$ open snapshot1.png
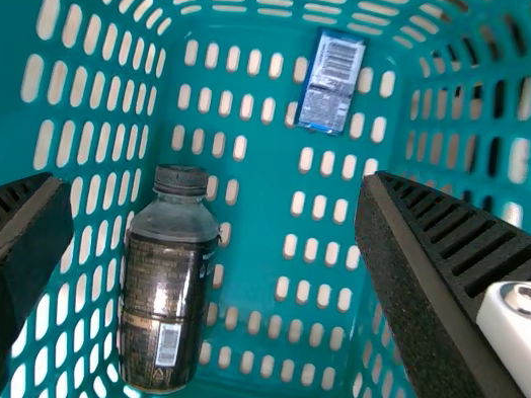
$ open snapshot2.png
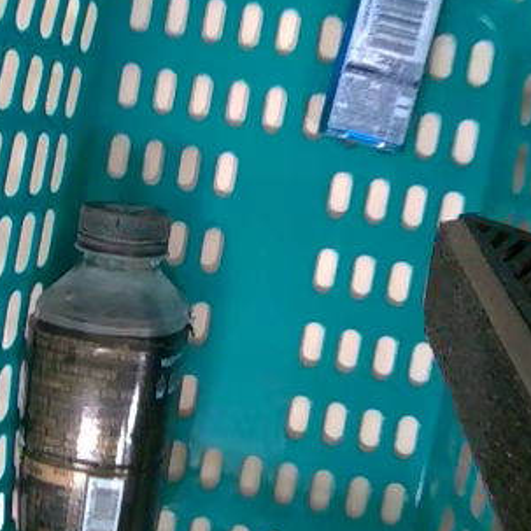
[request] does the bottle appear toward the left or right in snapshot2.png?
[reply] Left.
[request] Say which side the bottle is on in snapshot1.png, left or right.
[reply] Left.
